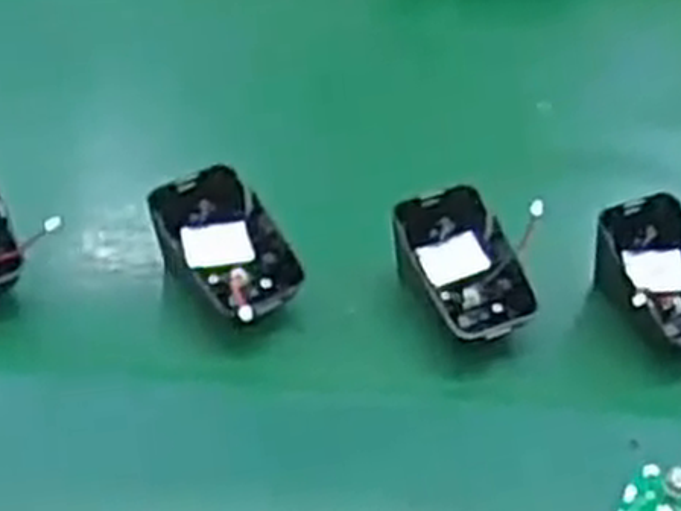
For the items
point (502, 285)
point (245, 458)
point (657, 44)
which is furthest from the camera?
point (657, 44)

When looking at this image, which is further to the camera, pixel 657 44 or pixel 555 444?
pixel 657 44

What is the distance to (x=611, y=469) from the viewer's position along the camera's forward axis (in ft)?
1.494

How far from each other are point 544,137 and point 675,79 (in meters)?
0.098

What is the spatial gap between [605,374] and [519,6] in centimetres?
35.5

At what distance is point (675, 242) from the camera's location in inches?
20.42

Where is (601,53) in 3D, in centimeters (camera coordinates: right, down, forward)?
(17.7, -13.7, 80.5)

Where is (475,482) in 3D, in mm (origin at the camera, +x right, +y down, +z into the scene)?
(51, 86, 462)

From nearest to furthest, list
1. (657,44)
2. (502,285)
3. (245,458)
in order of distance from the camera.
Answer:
(245,458), (502,285), (657,44)

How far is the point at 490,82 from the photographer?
2.700ft

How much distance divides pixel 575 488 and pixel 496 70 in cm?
42.5

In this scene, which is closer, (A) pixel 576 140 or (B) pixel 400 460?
(B) pixel 400 460

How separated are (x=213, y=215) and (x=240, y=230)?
0.045 feet

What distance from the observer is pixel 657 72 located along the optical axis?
810mm

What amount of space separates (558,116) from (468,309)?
34.5cm

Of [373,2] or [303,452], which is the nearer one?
[303,452]

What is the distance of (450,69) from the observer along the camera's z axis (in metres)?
0.825

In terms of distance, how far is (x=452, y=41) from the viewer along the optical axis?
2.688 ft

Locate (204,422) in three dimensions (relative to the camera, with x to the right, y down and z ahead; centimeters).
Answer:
(-5.2, 6.3, 46.7)

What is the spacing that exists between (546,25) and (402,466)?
1.387 ft

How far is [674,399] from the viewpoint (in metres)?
0.507

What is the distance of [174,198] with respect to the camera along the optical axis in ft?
1.694

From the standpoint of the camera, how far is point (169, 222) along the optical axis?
0.513m
